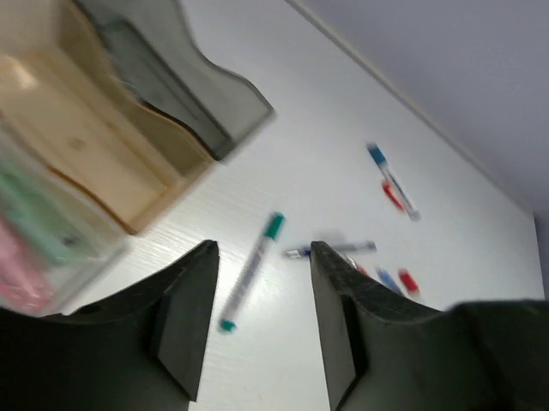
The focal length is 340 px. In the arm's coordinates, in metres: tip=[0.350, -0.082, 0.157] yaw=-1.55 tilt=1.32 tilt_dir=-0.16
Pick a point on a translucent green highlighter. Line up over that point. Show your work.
Translucent green highlighter: pixel (54, 237)
Spot straight below the gripper: (164, 286)
Offset right in the picture ≈ -0.079 m
Offset up in the picture ≈ 0.027 m
Picture right, in the arm's axes = (cos(yaw), sin(yaw)) = (cos(-1.55), sin(-1.55)) = (0.021, -1.000)
Picture up, in the arm's axes = (-sin(yaw), cos(yaw)) = (1.000, 0.021)
Move = offset right × picture right + offset up × picture up = -0.079 × (0.021, -1.000) + 0.027 × (1.000, 0.021) = (0.025, 0.080) m
Target = tip + move = (0.350, -0.082) + (0.025, 0.080) = (0.375, -0.002) m
Distance to move = √(0.025² + 0.080²) = 0.084 m
Lined up before moving (within 0.02 m)? 0.084 ≥ 0.02, so no
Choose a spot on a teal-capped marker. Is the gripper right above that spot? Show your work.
Teal-capped marker: pixel (227, 324)
Spot straight below the gripper: (164, 286)
Offset right in the picture ≈ 0.054 m
Offset up in the picture ≈ -0.027 m
Picture right, in the arm's axes = (cos(yaw), sin(yaw)) = (cos(-1.55), sin(-1.55)) = (0.021, -1.000)
Picture up, in the arm's axes = (-sin(yaw), cos(yaw)) = (1.000, 0.021)
Move = offset right × picture right + offset up × picture up = 0.054 × (0.021, -1.000) + (-0.027) × (1.000, 0.021) = (-0.026, -0.055) m
Target = tip + move = (0.350, -0.082) + (-0.026, -0.055) = (0.324, -0.137) m
Distance to move = √((-0.026)² + (-0.055)²) = 0.061 m
Lined up (within 0.02 m)? 0.061 ≥ 0.02, so no
